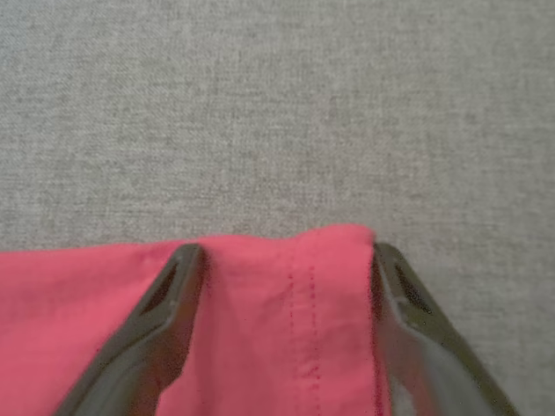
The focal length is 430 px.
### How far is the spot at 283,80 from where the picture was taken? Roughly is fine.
13 centimetres

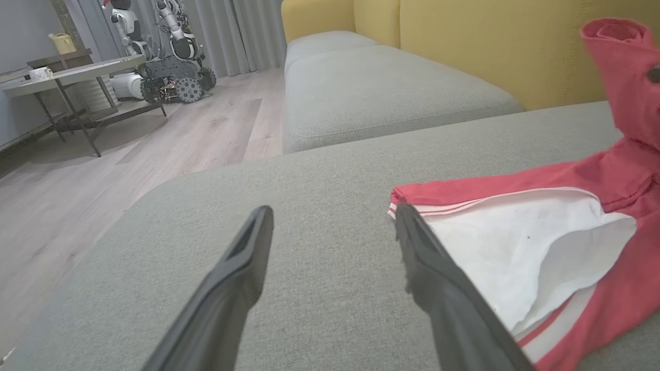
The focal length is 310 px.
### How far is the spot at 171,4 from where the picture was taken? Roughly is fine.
243 centimetres

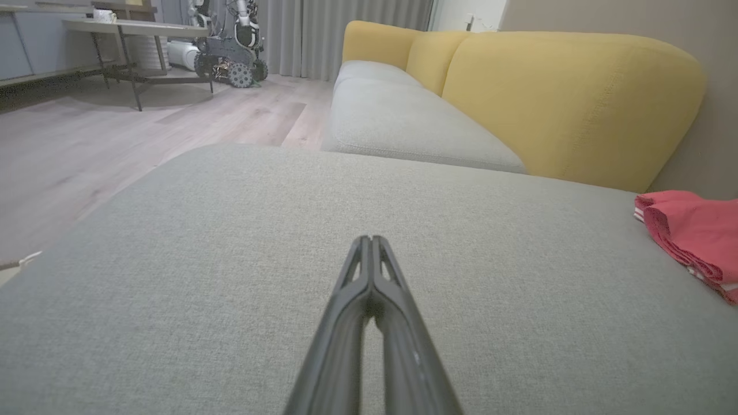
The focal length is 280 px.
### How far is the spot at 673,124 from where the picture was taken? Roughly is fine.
64 centimetres

